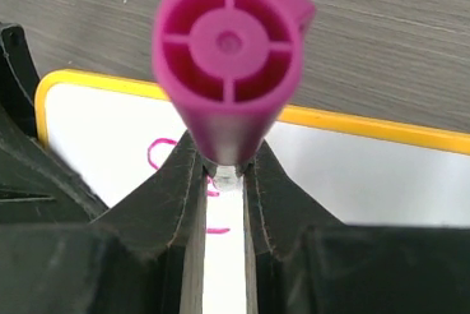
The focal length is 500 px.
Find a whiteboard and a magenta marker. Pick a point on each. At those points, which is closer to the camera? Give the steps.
Whiteboard: at (101, 121), depth: about 22.4 cm
Magenta marker: at (228, 36), depth: about 5.6 cm
Comparison: 5.6 < 22.4
Answer: magenta marker
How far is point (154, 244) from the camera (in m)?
0.069
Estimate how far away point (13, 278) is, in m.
0.032
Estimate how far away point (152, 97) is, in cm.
20.9
